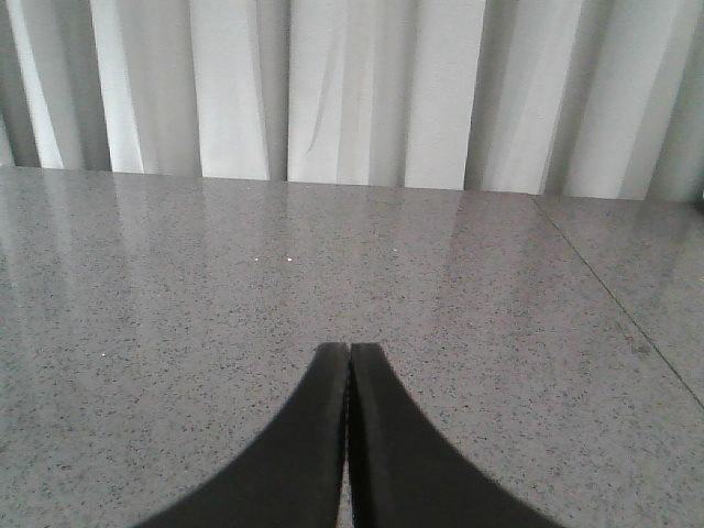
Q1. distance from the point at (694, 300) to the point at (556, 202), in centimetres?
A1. 26.7cm

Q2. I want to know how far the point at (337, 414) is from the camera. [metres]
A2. 0.085m

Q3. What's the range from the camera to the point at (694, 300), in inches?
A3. 23.7in

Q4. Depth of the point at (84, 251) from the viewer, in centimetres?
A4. 60.5cm

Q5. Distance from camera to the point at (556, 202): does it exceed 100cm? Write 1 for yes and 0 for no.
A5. 0

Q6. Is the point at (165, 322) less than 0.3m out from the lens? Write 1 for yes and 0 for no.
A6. 0

